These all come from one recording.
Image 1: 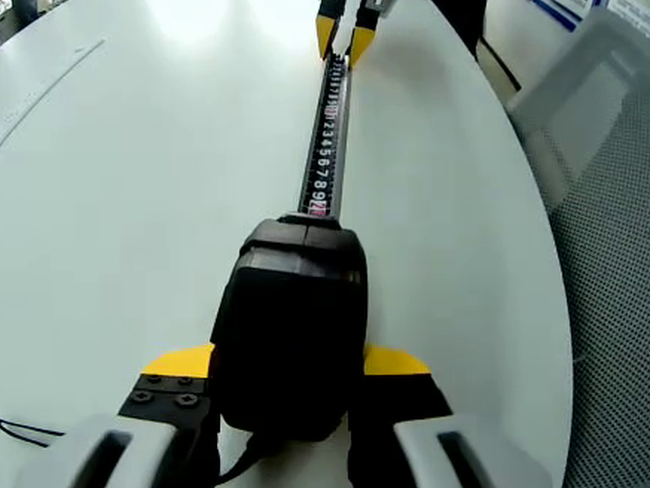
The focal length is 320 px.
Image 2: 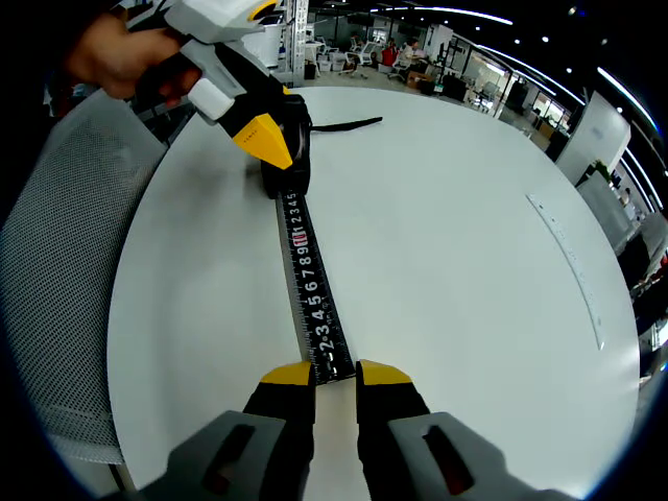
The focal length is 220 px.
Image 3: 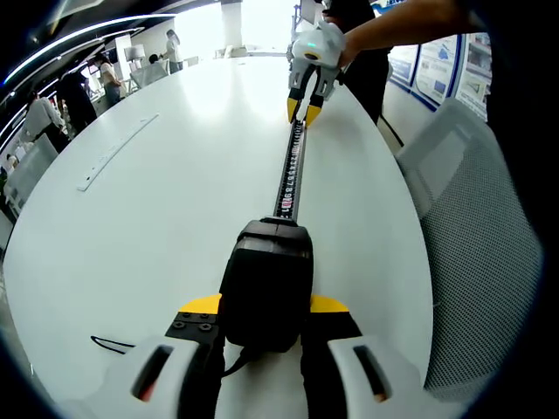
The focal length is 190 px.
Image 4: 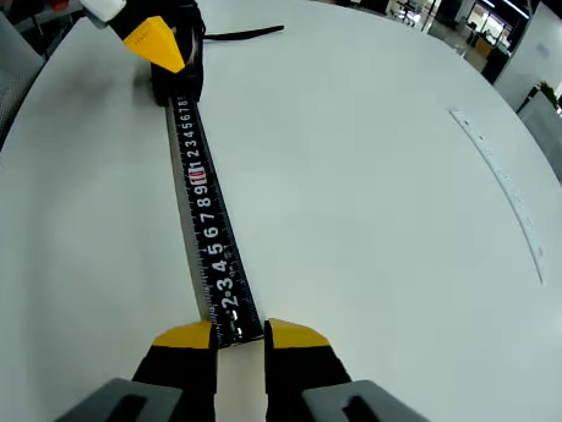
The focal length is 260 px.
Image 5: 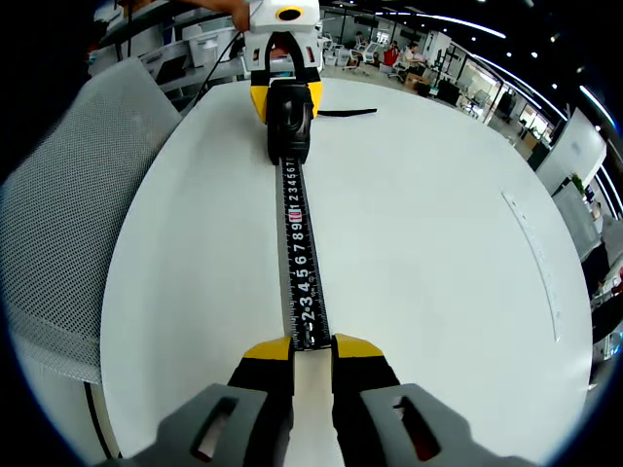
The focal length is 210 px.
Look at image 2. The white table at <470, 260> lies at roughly 18.2 centimetres from the camera.
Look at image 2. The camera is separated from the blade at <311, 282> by 14.3 centimetres.
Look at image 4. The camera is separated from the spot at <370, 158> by 21.7 centimetres.
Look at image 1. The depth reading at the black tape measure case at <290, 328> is 8.7 centimetres.
